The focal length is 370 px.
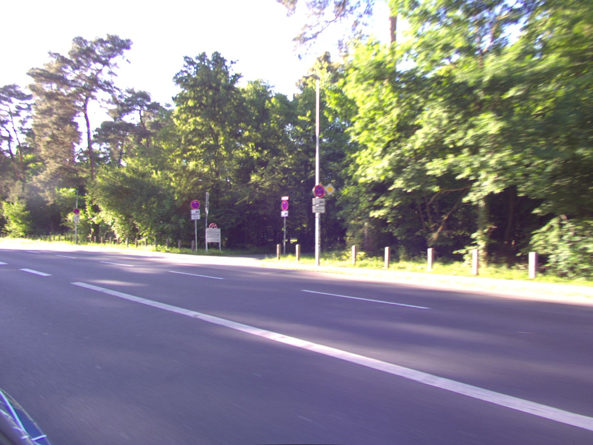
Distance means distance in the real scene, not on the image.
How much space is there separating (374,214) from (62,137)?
29.8m

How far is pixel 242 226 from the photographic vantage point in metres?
28.2

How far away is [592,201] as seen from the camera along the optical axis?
1172cm

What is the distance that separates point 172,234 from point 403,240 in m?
18.6

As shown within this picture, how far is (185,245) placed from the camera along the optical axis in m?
29.9

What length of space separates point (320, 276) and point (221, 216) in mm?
17141

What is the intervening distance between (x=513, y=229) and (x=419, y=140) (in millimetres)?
9467

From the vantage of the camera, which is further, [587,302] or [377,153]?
[377,153]

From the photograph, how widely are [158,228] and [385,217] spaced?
19617 millimetres

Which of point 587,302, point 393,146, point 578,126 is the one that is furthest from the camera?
point 393,146

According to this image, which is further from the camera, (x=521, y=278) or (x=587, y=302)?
(x=521, y=278)

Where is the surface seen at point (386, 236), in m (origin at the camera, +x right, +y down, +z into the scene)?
(4.58, 0.68, 18.72)

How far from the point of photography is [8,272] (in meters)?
13.0

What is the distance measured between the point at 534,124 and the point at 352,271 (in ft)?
24.3

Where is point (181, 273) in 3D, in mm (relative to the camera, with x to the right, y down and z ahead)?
(-3801, 1625, 12322)

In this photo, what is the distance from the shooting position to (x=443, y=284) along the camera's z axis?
9.47m

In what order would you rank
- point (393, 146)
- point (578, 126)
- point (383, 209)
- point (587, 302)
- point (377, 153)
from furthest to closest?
point (383, 209) > point (393, 146) > point (377, 153) > point (578, 126) > point (587, 302)

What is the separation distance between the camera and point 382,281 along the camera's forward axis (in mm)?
10074

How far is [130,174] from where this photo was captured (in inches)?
1322

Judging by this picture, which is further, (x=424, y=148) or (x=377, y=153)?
(x=377, y=153)

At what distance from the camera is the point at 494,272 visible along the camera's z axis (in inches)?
508

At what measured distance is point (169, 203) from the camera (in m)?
28.7

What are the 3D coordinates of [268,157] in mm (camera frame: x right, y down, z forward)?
(-2343, -5222, 30781)
